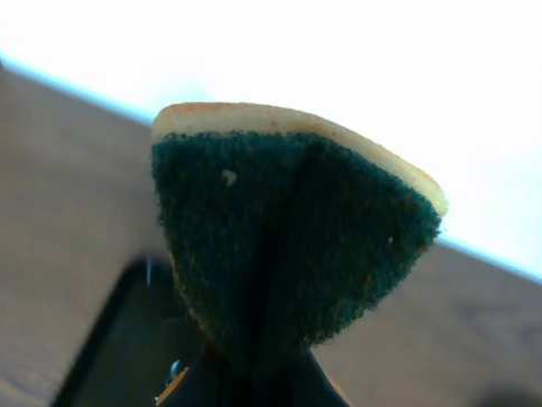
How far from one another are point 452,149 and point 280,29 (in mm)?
226

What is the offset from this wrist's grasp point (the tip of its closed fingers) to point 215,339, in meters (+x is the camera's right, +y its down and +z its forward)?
(-0.005, -0.008, -0.026)

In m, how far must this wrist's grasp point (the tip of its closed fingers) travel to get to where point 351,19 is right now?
0.320

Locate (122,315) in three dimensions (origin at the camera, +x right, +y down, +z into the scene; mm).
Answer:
(-150, 114, 363)

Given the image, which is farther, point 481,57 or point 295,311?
point 481,57

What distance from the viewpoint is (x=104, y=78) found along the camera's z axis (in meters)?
0.477

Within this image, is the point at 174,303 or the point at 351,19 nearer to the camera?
the point at 351,19

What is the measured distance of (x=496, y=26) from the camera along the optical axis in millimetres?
306

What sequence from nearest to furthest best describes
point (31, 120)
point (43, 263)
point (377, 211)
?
point (377, 211), point (43, 263), point (31, 120)

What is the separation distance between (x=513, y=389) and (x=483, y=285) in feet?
0.434

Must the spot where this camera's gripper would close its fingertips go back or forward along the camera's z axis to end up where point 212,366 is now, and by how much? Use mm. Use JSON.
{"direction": "back", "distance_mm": 29}

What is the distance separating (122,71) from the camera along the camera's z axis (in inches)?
18.07

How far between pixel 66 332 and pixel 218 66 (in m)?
0.321

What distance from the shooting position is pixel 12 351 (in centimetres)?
32.1

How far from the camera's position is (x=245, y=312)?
0.227 ft

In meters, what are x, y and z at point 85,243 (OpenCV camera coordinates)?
(-0.203, 0.044, 0.391)

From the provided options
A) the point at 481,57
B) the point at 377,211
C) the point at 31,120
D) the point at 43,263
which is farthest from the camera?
the point at 31,120

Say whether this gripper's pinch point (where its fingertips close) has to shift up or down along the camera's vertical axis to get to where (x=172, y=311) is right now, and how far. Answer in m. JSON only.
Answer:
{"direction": "down", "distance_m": 0.079}

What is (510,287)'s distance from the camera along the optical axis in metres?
0.541

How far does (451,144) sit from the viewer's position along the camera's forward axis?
0.405 metres

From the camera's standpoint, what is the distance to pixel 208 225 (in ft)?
0.215

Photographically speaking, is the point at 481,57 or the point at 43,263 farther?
the point at 43,263

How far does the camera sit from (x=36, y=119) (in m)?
0.453

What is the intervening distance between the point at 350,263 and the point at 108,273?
14.68 inches

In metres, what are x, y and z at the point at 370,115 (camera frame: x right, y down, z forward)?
(0.109, -0.096, 0.408)

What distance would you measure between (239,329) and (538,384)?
0.564 meters

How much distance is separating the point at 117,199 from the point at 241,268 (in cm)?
40.3
